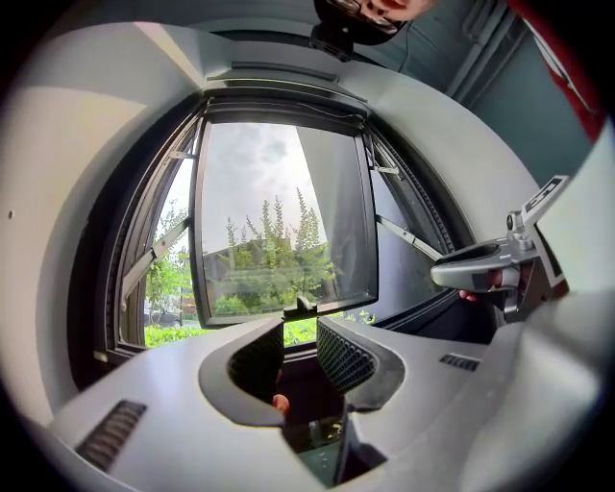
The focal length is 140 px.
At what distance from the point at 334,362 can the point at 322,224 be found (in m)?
0.496

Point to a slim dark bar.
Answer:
(283, 97)

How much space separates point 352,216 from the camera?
0.585 m

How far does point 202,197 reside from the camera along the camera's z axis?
0.413 metres

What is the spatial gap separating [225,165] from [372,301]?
0.769 metres

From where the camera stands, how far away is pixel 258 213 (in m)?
0.474

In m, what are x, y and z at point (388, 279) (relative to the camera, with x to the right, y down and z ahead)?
(0.375, 0.150, 0.601)

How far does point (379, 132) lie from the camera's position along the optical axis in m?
0.457

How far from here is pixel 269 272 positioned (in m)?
0.489

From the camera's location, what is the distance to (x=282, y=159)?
49.6 cm

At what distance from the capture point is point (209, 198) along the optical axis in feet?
1.387

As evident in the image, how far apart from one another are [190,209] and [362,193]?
0.652 metres

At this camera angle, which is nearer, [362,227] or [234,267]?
[234,267]

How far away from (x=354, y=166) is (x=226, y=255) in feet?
2.082

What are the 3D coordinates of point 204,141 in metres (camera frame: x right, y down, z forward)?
(-0.357, -0.367, 0.382)

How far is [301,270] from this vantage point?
0.522 m

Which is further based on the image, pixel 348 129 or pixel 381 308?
pixel 381 308

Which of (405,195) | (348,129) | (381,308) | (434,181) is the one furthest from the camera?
(381,308)
